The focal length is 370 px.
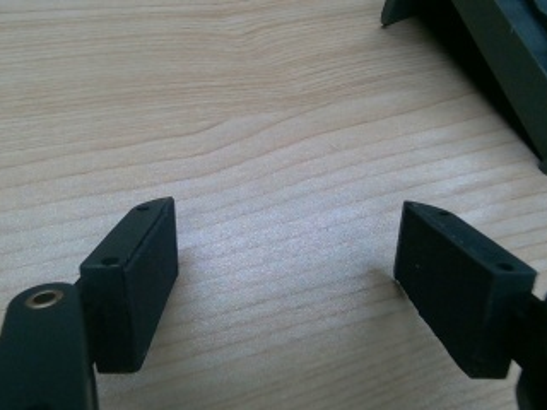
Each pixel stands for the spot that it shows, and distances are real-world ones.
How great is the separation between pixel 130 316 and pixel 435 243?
2.47 inches

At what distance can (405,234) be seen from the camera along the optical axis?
0.092m

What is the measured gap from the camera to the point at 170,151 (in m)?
0.128

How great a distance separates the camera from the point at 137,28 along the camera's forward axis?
15.7 centimetres

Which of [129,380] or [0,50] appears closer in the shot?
[129,380]

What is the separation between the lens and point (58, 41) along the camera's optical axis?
0.489 feet

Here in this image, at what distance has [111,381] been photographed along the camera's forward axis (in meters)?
0.091

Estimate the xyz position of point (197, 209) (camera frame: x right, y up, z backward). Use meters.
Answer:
(-0.025, -0.001, -0.118)

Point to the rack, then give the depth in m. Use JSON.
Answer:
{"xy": [539, 94], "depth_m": 0.130}

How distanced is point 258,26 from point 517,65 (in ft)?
0.330

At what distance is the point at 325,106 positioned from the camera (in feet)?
0.469

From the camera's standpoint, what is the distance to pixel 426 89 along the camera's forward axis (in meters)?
0.152

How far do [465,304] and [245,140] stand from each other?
87 mm

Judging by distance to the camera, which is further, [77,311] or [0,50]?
[0,50]

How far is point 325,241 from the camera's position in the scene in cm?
11.7

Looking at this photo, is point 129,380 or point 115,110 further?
point 115,110

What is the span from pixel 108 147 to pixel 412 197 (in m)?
0.105

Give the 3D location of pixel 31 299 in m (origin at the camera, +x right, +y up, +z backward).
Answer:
(-0.041, -0.016, -0.060)
